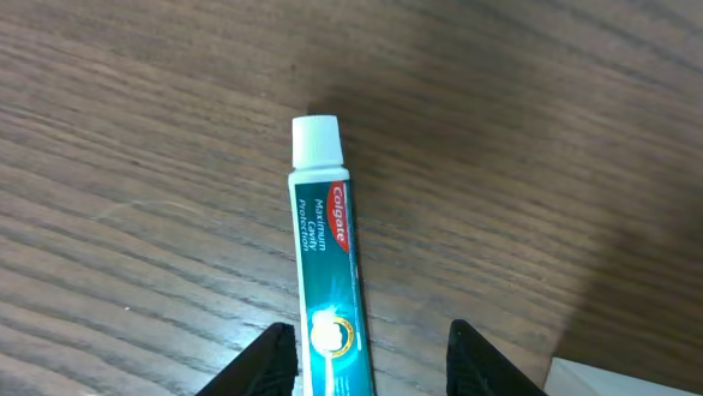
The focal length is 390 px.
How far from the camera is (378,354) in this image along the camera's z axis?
0.155m

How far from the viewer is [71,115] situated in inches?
6.08

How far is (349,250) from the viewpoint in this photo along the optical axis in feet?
0.443

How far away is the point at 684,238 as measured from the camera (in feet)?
0.505

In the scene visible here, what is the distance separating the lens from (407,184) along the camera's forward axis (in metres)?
0.154

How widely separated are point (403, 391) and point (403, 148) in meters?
0.098

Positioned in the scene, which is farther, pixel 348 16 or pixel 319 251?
pixel 348 16

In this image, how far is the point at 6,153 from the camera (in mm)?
155

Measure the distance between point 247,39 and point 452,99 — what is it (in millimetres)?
84

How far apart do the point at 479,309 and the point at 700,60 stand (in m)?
0.134

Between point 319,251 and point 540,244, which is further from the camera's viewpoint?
point 540,244

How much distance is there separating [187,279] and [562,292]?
0.493 ft

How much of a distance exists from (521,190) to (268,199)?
0.101 meters

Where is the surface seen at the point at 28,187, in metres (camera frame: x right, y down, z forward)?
(-0.127, -0.004, 0.155)

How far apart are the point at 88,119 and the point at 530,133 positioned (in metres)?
0.175

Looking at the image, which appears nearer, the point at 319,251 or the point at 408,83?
the point at 319,251

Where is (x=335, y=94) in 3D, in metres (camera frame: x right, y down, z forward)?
(-0.006, -0.041, 0.154)

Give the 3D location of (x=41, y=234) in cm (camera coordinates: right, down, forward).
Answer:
(-12.3, 1.4, 15.5)

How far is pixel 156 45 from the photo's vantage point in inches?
6.06

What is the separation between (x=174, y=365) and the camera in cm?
15.5

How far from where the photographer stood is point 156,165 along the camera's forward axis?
155 millimetres
